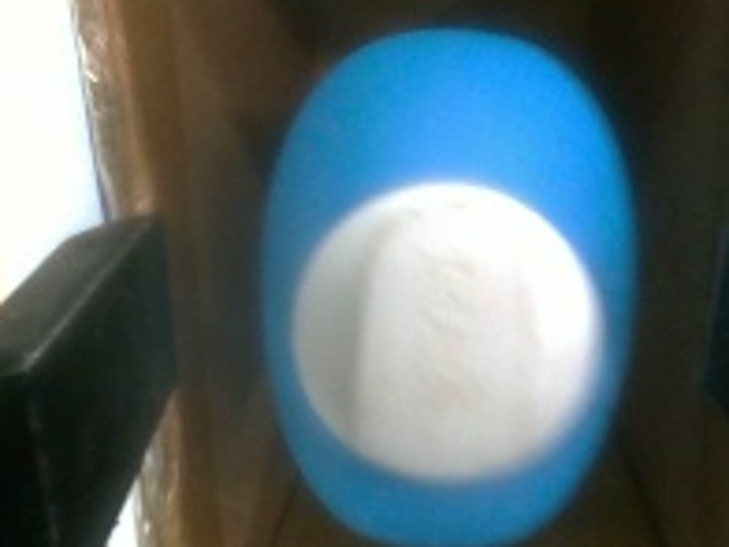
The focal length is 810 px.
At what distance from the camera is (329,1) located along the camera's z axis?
262 millimetres

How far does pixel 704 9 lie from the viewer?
0.145 metres

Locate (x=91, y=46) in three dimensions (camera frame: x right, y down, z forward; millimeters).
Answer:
(-39, -32, 112)

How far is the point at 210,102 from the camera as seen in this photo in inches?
6.05

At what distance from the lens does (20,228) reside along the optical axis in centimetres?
30.8

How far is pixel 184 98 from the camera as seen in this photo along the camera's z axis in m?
0.139

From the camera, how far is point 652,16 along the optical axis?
7.07 inches

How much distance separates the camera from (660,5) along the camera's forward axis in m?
0.175

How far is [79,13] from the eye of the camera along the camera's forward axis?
4.37 inches

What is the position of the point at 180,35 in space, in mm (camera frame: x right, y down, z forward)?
(-32, -41, 137)

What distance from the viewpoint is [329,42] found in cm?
26.8
